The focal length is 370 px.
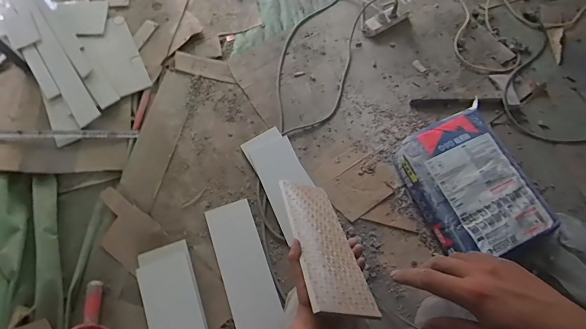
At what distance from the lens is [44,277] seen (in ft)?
3.013

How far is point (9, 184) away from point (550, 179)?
5.217 ft

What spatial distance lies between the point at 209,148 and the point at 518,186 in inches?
34.68

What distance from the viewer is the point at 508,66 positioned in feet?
4.293

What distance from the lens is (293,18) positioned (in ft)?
4.421

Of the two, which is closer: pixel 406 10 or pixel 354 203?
pixel 354 203

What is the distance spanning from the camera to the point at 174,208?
1064 millimetres

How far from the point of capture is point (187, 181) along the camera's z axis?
1.096m

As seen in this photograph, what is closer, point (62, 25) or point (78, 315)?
point (78, 315)

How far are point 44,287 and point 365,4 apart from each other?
129.9cm

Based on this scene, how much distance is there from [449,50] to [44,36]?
53.79 inches

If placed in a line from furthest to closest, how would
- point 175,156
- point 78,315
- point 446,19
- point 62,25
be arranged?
point 446,19, point 62,25, point 175,156, point 78,315

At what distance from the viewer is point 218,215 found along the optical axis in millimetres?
980

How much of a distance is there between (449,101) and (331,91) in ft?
1.248

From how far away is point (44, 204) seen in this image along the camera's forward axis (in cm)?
101.9

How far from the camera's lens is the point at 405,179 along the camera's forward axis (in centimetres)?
109.4

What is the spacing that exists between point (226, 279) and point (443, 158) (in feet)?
2.195

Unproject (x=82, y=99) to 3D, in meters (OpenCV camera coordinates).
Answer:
(-0.641, -0.198, 1.135)

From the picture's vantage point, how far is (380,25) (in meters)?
1.323

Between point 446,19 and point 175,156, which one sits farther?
point 446,19

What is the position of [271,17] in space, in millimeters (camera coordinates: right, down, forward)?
(-77, -530, 1349)

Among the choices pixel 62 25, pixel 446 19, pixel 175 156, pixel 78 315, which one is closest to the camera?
pixel 78 315

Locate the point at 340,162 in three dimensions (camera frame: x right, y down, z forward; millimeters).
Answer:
(144, -5, 1128)
